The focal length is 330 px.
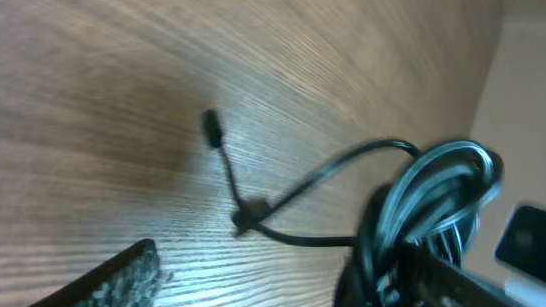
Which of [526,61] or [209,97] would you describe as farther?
[526,61]

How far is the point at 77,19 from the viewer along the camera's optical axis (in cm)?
14.5

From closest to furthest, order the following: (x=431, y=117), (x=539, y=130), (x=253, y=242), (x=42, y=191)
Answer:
(x=42, y=191), (x=253, y=242), (x=431, y=117), (x=539, y=130)

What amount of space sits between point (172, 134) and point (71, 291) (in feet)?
0.449

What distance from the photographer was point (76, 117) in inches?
6.13

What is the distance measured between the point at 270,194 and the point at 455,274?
0.672 ft

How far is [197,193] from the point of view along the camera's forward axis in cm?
21.8

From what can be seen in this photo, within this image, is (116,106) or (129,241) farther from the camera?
(129,241)

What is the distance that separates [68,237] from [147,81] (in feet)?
0.293

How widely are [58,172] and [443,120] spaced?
1.875 feet

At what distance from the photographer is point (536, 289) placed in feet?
0.587

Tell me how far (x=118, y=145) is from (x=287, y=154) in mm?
139

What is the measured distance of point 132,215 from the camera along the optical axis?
18.9 centimetres

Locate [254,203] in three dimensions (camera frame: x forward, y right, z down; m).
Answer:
(0.261, -0.015, 0.040)

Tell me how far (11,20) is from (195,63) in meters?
0.086

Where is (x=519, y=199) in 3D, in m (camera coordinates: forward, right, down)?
(0.651, 0.508, 0.095)

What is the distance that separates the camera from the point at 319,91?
0.933 ft

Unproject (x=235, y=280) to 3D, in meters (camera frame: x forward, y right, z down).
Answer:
(0.267, -0.030, 0.103)

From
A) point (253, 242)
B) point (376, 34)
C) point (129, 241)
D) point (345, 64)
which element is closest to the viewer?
point (129, 241)

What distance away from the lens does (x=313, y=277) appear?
1.180 feet

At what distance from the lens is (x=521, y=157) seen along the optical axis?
2.162ft

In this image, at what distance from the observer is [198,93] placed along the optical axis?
199mm

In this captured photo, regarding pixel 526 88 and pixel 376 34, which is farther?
pixel 526 88
